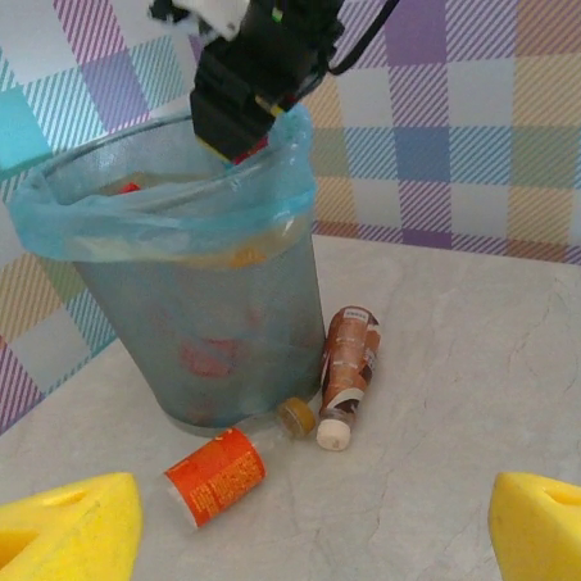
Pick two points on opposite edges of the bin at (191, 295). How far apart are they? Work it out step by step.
True size ≈ 34.8 cm
Opposite edges: (157, 116), (174, 418)
Size in the image = √((174 - 157)² + (418 - 116)²) = 302 px
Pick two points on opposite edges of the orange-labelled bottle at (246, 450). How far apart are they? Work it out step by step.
True size ≈ 5.4 cm
Opposite edges: (231, 428), (264, 476)
Size in the image = √((264 - 231)² + (476 - 428)²) = 58 px
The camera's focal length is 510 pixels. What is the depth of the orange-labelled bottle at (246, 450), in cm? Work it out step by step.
Distance from the camera = focal length × true size / size in the image = 510 × 5.4 / 58 = 47.5 cm
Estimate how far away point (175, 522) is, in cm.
47.0
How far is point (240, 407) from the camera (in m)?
0.521
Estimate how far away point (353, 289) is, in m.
0.728
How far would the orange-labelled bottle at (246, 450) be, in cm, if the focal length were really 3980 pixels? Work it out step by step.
Distance from the camera = focal length × true size / size in the image = 3980 × 5.4 / 58 = 370.6 cm
